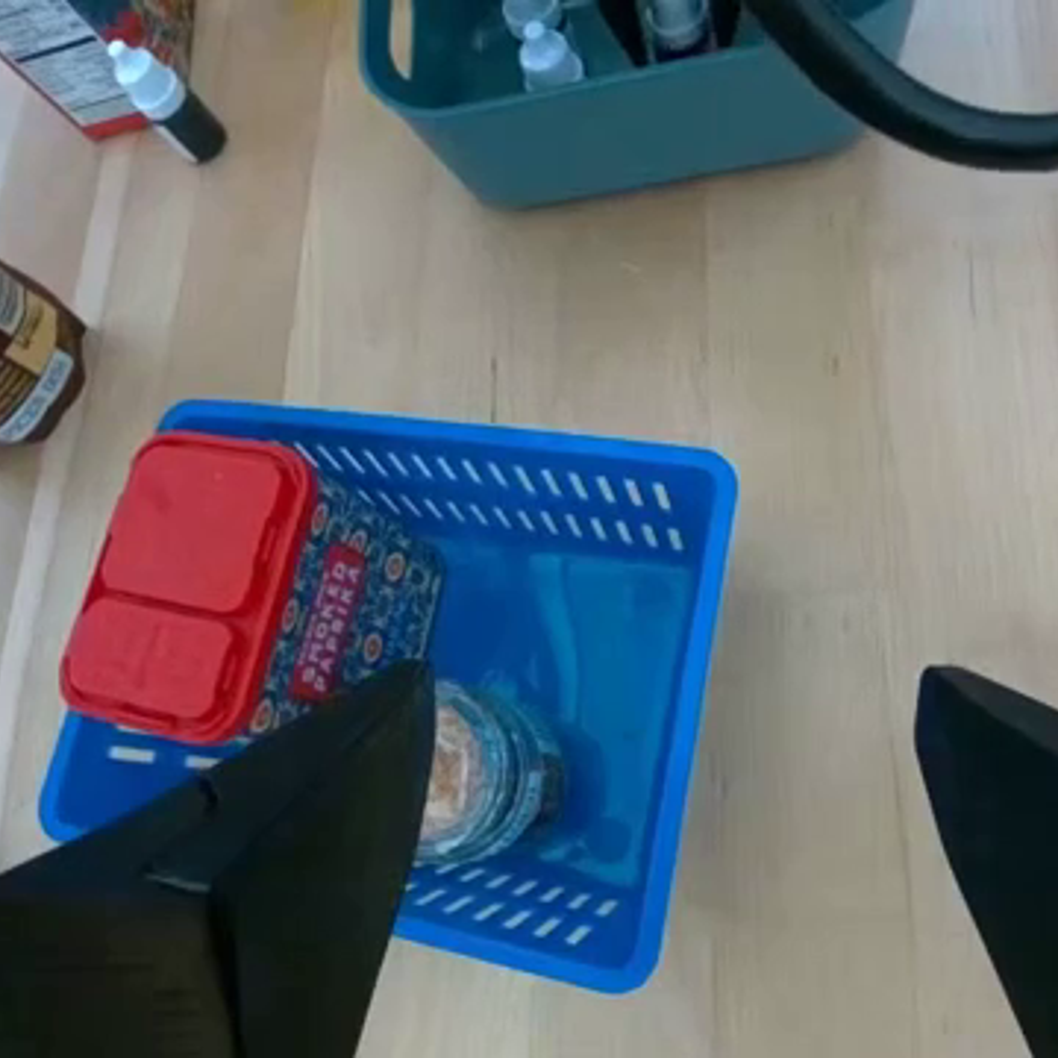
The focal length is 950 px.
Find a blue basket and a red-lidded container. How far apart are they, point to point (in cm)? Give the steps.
Blue basket: at (580, 524), depth ~ 25.3 cm
Red-lidded container: at (265, 586), depth ~ 20.2 cm
Offset in the image plane ~ 6.8 cm
Depth offset = 25.3 - 20.2 = 5.1 cm
Distance = sqrt(offset in the image plane**2 + depth offset**2) = sqrt(6.8**2 + 5.1**2) = 8.5 cm
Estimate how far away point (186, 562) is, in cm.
20.3
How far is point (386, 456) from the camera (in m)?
0.24
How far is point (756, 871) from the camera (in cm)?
23.7
